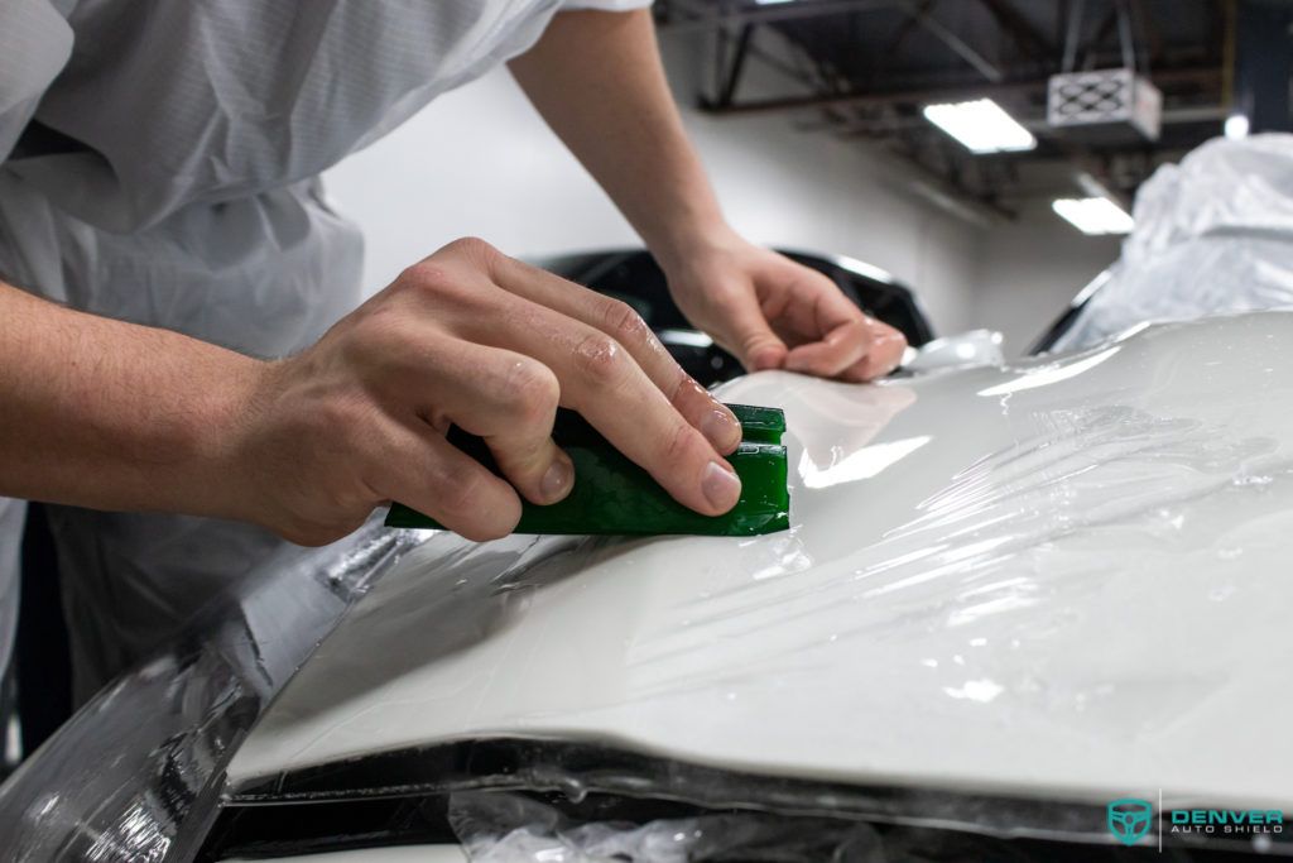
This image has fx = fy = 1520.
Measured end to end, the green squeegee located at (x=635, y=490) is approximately 12.2 cm.
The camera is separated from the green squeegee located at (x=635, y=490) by 47.1 cm.
